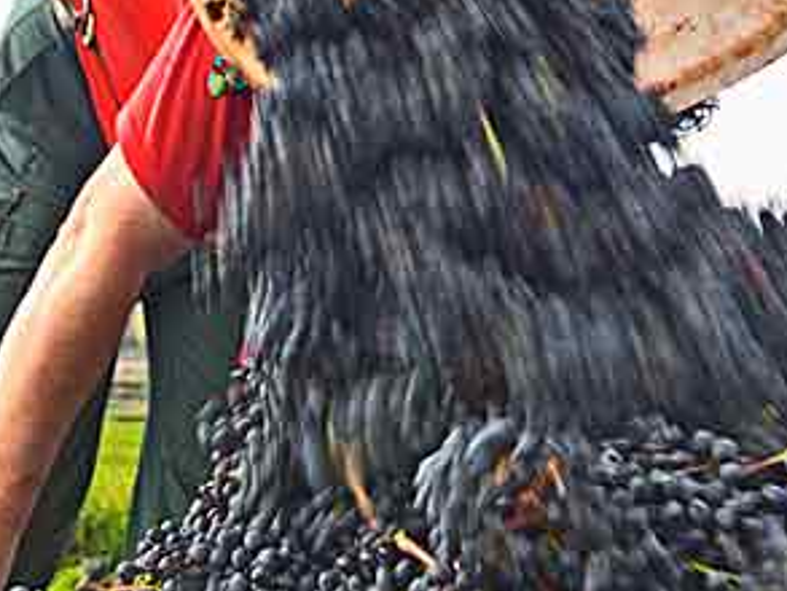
<question>From the camera's point of view, which is nearer: the red shirt at pixel [157, 73] or the green trousers at pixel [9, 259]?</question>
<answer>the red shirt</answer>
